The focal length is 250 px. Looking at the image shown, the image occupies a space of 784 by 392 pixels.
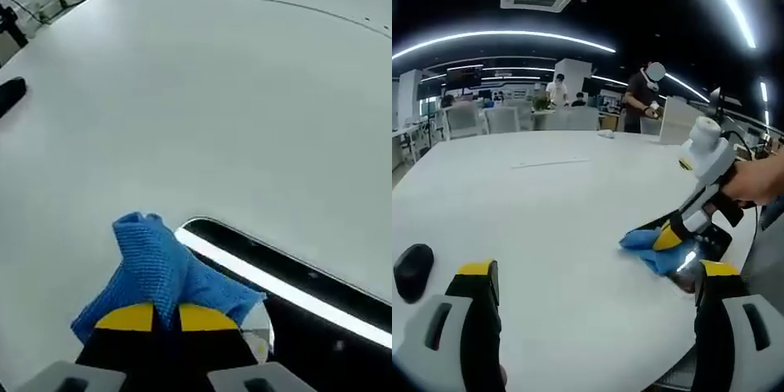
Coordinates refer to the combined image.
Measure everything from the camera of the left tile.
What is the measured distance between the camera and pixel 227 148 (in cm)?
18.0

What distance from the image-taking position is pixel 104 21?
14.45 inches

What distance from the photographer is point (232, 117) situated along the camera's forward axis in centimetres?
19.4

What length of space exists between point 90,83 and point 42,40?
0.375 meters

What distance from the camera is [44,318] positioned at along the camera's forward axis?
0.453 ft

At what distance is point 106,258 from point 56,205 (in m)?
0.070

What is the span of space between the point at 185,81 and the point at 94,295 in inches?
8.00

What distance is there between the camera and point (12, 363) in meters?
0.121

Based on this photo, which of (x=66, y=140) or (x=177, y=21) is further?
(x=177, y=21)

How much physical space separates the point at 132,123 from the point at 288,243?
0.161 meters

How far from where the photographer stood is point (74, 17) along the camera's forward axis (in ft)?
1.484

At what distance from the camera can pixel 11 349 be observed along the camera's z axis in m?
0.127

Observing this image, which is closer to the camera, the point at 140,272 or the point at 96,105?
the point at 140,272

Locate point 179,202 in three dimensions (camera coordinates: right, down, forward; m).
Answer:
(-0.011, 0.005, 0.166)

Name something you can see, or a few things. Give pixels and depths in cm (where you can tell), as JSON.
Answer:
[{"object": "cloth", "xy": [151, 265], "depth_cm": 10.2}, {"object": "mirror", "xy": [328, 344]}]

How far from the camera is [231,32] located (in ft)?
0.857

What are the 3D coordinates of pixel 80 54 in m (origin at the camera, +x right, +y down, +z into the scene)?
(-0.169, -0.222, 0.309)

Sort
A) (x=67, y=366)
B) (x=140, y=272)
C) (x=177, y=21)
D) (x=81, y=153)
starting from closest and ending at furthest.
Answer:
(x=67, y=366)
(x=140, y=272)
(x=81, y=153)
(x=177, y=21)
